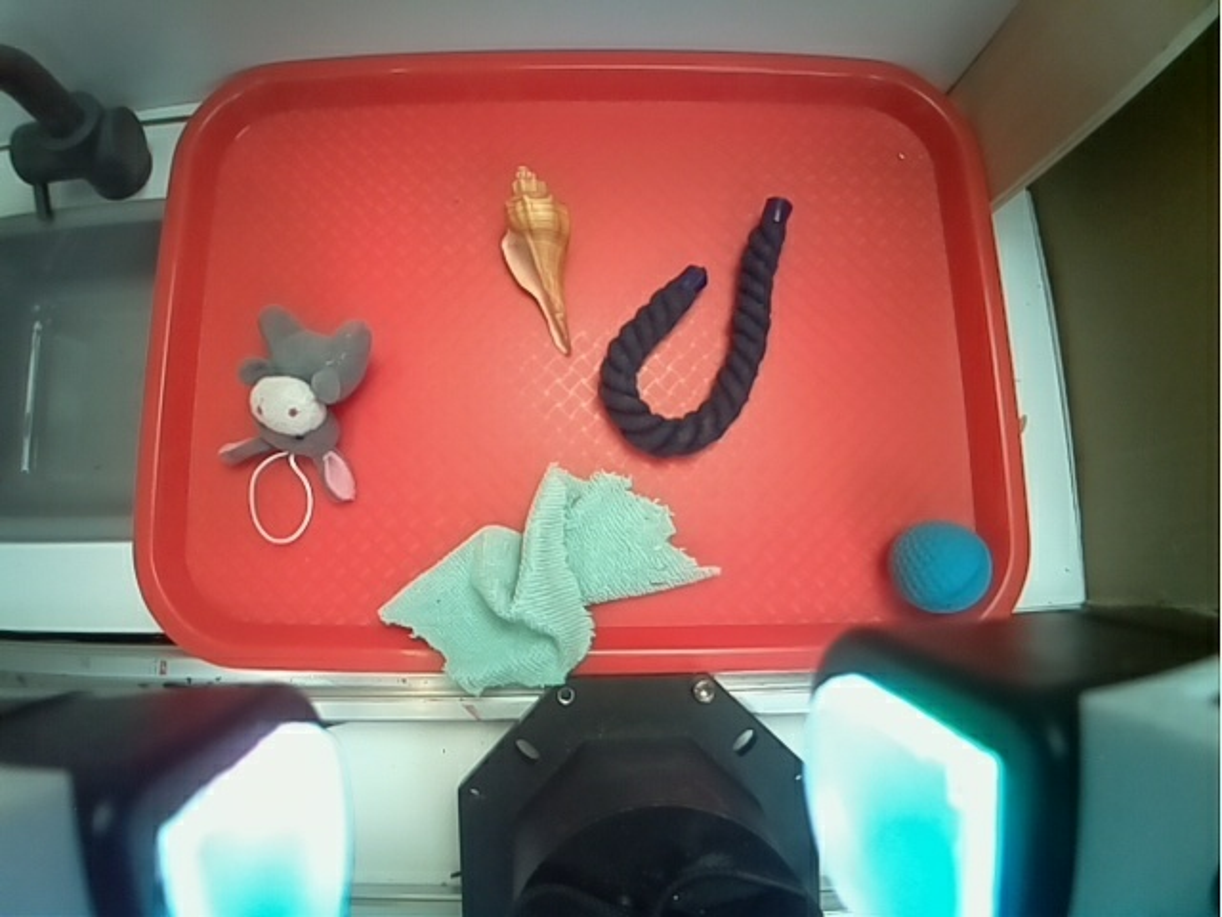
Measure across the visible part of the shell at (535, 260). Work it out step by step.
True span ≈ 2.8 cm
Opposite edges: (506, 260), (564, 260)
Span in pixels = 564 - 506 = 58 px
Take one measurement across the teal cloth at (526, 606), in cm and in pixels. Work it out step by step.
True span ≈ 11.7 cm
Opposite edges: (447, 672), (654, 502)
Span in pixels = sqrt((654 - 447)^2 + (672 - 502)^2) = 268 px
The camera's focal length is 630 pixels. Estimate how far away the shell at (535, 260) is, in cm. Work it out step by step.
Distance = focal length * true span / span in pixels = 630 * 2.8 / 58 = 30.4 cm
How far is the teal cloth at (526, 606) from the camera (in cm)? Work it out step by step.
Distance = focal length * true span / span in pixels = 630 * 11.7 / 268 = 27.5 cm
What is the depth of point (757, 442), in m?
0.296
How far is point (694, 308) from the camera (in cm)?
30.2
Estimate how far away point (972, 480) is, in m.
0.297
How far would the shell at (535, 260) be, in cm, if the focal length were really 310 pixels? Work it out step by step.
Distance = focal length * true span / span in pixels = 310 * 2.8 / 58 = 15.0 cm
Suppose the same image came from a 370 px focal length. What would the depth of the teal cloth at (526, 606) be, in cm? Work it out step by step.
Distance = focal length * true span / span in pixels = 370 * 11.7 / 268 = 16.2 cm
